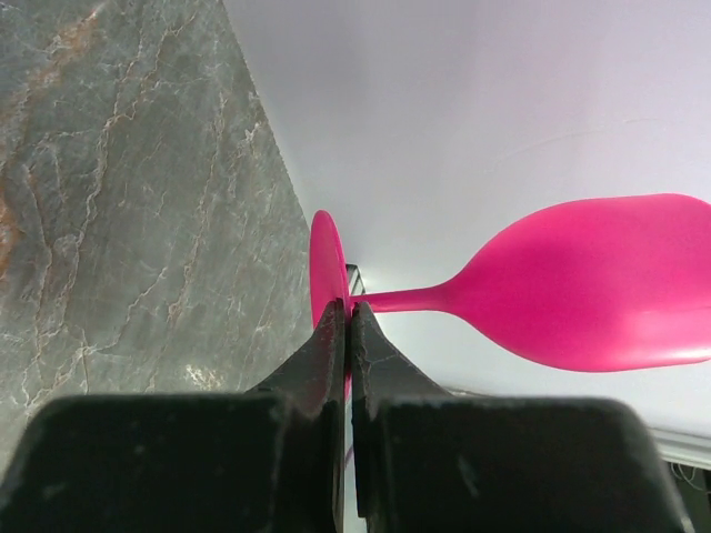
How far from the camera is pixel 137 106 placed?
202mm

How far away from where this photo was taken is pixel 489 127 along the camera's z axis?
31.3cm

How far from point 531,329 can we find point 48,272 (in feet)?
0.62

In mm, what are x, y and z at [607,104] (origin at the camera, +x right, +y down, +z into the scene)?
(163, -105, 277)

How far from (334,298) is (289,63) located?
8.74 inches

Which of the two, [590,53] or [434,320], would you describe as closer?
[590,53]

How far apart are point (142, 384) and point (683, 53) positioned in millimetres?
346

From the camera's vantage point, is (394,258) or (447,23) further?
(394,258)

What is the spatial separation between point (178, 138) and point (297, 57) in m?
0.12

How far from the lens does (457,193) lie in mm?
372

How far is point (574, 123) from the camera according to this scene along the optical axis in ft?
0.96

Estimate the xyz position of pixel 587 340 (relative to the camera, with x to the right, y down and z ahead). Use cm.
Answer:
(8.5, 2.7, 15.9)

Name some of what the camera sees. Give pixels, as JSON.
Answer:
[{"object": "pink wine glass", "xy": [601, 283]}]

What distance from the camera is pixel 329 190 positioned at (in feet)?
1.32

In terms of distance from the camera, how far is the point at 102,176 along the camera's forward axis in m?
0.19

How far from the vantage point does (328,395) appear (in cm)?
7.4

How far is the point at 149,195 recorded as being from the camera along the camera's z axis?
0.21 meters

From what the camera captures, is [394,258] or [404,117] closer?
[404,117]
